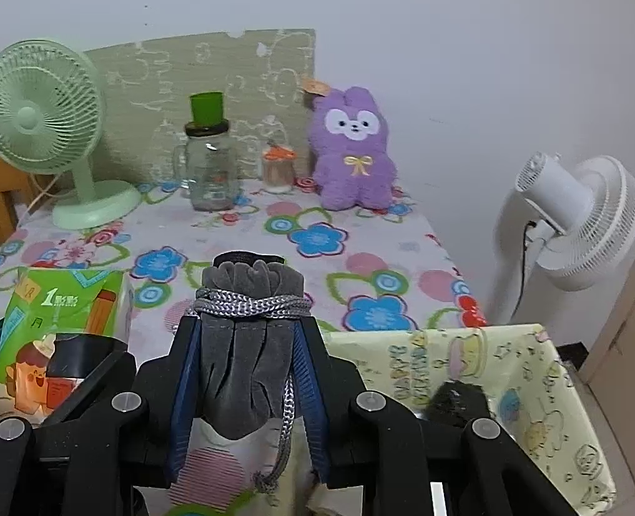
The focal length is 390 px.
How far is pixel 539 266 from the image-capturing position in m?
0.71

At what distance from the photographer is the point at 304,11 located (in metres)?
0.57

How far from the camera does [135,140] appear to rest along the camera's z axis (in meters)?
0.66

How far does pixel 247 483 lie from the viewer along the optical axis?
248 mm

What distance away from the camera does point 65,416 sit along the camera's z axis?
0.09m

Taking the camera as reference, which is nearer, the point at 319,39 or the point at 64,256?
the point at 64,256

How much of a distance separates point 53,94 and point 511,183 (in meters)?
0.90

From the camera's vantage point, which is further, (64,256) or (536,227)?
(536,227)

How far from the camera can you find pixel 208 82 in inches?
24.51

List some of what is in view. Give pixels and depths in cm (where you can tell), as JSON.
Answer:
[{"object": "green lid", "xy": [207, 109], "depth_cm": 52.9}, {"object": "white floor fan", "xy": [581, 223]}, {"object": "purple plush rabbit", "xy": [353, 160], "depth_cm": 59.3}, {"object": "grey velvet drawstring pouch", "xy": [244, 354], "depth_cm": 11.0}, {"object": "mint green desk fan", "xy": [44, 129], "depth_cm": 41.5}]

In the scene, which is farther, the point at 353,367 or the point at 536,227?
the point at 536,227

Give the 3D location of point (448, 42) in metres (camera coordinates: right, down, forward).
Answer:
(0.268, -0.396, 0.621)

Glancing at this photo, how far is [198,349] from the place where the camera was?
0.11 m

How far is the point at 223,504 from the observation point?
0.757 ft

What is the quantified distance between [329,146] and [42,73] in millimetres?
451

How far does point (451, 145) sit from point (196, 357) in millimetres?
750

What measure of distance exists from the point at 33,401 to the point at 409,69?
0.73 meters

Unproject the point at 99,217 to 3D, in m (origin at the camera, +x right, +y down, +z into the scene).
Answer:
(-0.360, -0.065, 0.564)
